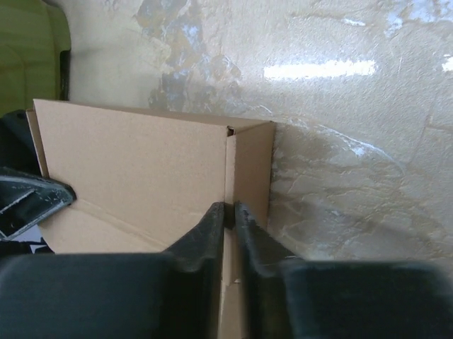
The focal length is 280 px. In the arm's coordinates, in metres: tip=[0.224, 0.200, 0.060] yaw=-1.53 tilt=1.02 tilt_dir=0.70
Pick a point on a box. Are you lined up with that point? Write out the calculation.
Box: pixel (145, 171)
Going straight down, the gripper lands at: (261, 199)
Gap right in the picture ≈ -0.053 m
Gap up in the picture ≈ 0.016 m
Picture right, in the arm's axes = (cos(yaw), sin(yaw)) = (cos(-1.53), sin(-1.53)) = (0.041, -0.999)
Picture up, in the arm's axes = (-sin(yaw), cos(yaw)) = (0.999, 0.041)
Move = gap right × picture right + gap up × picture up = -0.053 × (0.041, -0.999) + 0.016 × (0.999, 0.041) = (0.014, 0.054) m
Target = tip + move = (0.224, 0.200) + (0.014, 0.054) = (0.238, 0.254) m
Distance to move = √(0.014² + 0.054²) = 0.056 m
Lined up (within 0.02 m)? 0.056 ≥ 0.02, so no
